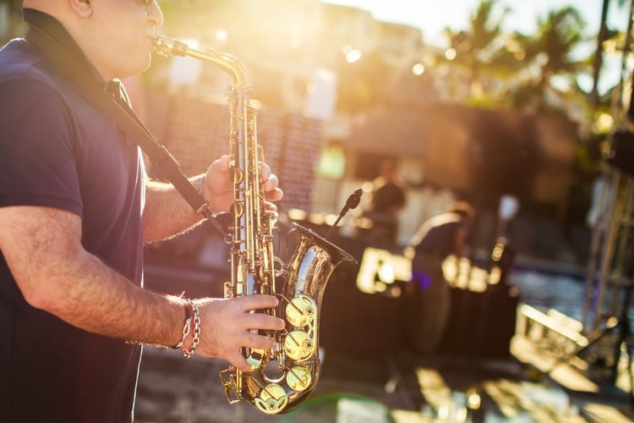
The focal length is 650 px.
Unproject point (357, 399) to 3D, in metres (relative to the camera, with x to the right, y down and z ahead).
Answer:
(0.37, 1.70, 5.88)

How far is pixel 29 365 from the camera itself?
155cm

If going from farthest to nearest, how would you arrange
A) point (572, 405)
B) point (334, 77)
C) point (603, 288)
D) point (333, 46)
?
1. point (333, 46)
2. point (334, 77)
3. point (603, 288)
4. point (572, 405)

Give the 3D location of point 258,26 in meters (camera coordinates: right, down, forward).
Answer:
(-1.69, -5.31, 18.69)

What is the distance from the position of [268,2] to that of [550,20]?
68.2 feet

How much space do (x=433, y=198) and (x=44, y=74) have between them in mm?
27354

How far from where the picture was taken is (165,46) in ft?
6.20

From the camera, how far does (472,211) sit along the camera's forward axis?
7910 millimetres

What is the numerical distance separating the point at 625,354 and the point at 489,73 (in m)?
27.6

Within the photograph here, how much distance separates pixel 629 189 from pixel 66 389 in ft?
24.8

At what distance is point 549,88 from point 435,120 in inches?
1110

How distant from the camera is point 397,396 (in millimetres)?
6195

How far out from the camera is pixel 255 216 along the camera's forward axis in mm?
2215

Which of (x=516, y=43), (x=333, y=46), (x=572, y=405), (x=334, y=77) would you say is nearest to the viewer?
(x=572, y=405)

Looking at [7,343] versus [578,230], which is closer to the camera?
[7,343]

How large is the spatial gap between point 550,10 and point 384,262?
32.2m

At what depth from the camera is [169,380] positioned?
5.64 m

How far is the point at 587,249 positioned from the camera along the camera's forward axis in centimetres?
2794

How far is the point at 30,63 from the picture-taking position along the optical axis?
149 centimetres

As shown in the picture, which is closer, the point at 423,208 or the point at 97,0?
the point at 97,0

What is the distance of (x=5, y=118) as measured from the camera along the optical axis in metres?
1.37

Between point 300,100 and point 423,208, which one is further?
point 423,208

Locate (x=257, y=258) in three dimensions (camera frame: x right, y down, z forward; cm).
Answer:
(-20, 16, 216)
